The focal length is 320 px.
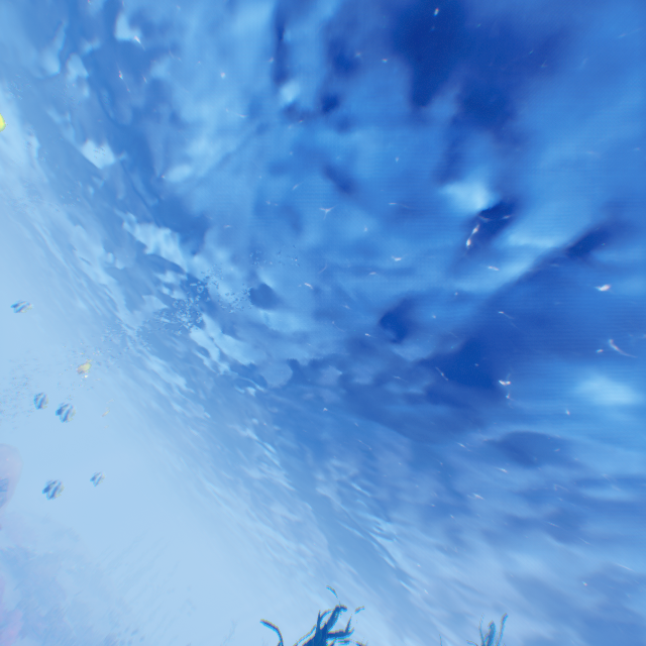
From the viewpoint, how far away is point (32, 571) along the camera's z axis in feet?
69.6

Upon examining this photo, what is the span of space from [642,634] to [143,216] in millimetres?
22032

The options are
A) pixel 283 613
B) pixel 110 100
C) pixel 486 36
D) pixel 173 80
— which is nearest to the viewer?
pixel 486 36

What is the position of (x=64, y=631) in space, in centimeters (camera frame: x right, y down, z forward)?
(-1542, 1836, 1923)

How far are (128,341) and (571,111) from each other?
1113 inches

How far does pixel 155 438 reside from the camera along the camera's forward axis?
38625 millimetres

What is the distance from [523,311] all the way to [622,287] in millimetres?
1558

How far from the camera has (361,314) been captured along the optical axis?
9.38 meters

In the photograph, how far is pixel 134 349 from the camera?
2541cm

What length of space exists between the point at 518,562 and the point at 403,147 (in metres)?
13.0

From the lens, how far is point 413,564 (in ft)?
49.4

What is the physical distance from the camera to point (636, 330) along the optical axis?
225 inches

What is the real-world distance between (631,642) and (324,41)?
17.5 m

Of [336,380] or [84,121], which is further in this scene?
[84,121]

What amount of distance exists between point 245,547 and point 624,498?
4158 cm

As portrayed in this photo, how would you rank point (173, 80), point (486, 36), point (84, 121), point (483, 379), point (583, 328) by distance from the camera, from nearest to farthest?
point (486, 36) < point (583, 328) < point (483, 379) < point (173, 80) < point (84, 121)

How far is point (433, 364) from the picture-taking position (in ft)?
28.6

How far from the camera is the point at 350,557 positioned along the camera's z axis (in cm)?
1942

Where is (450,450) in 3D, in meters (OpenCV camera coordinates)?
(3.93, 3.93, 9.93)

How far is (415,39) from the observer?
557cm

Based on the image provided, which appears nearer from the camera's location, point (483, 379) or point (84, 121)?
point (483, 379)

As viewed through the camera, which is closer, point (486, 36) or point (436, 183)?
point (486, 36)

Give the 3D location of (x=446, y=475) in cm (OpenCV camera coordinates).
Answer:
(406, 503, 1062)
